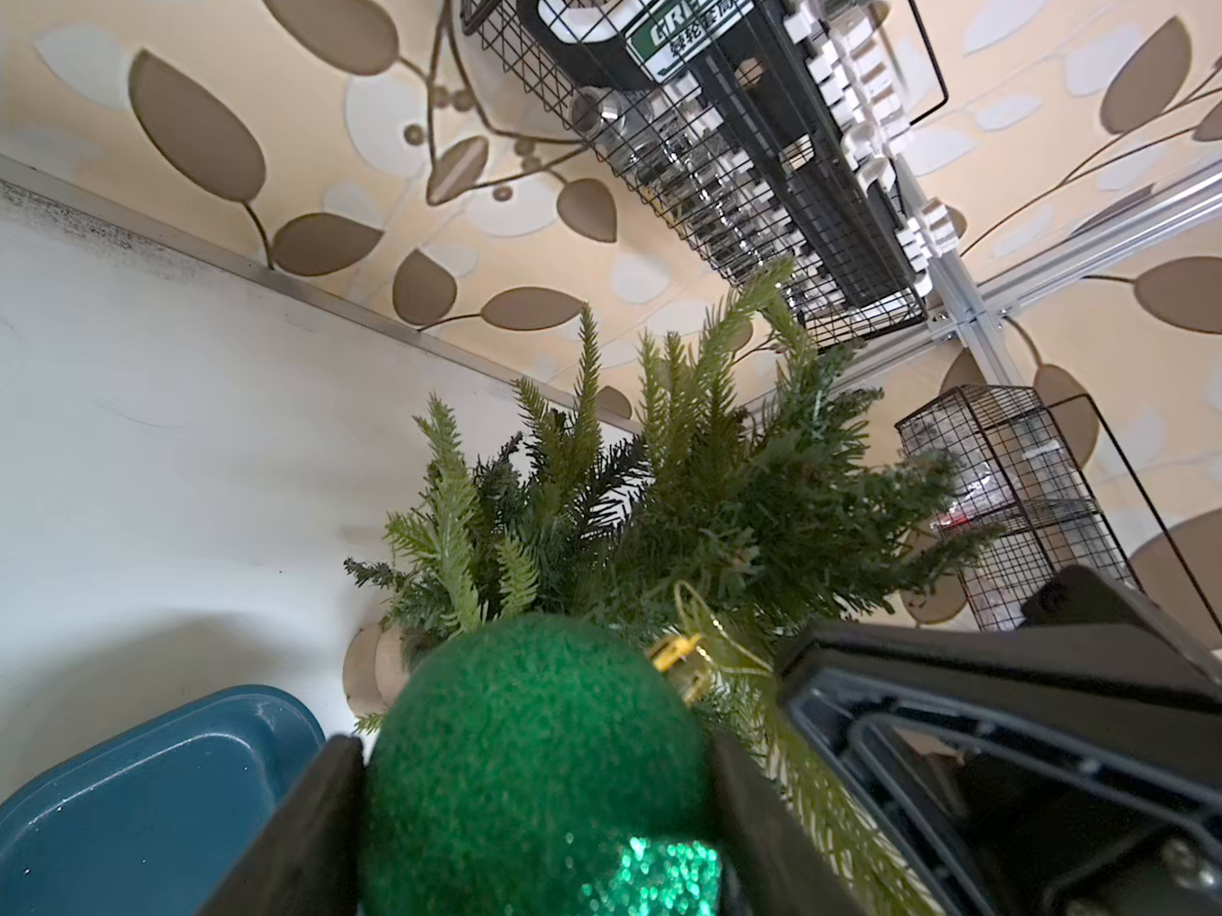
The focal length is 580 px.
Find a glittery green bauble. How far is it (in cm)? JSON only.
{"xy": [537, 830], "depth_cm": 6.9}
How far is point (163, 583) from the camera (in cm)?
37.4
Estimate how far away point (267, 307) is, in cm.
50.8
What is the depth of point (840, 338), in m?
0.441
